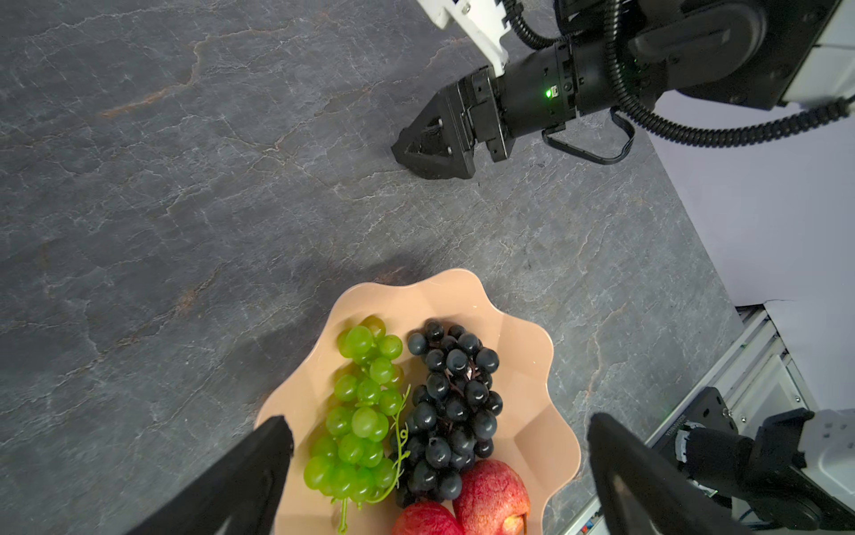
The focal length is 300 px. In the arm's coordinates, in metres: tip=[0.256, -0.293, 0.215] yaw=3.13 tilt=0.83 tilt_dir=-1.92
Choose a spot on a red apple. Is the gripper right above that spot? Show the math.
Red apple: at (491, 504)
Where the gripper would land: (362, 396)
Offset right in the image ≈ 0.096 m
Offset up in the image ≈ -0.072 m
Image right, in the arm's axes = (cos(yaw), sin(yaw)) = (cos(3.13), sin(3.13)) = (-1.000, 0.012)
Image up, in the arm's axes = (-sin(yaw), cos(yaw)) = (-0.012, -1.000)
Move = offset right × image right + offset up × image up = 0.096 × (-1.000, 0.012) + (-0.072) × (-0.012, -1.000) = (-0.095, 0.073) m
New position = tip + move = (0.256, -0.293) + (-0.095, 0.073) = (0.161, -0.220) m
Distance to move = √((-0.095)² + 0.073²) = 0.120 m
Lined up (within 0.02 m)? 0.120 ≥ 0.02, so no
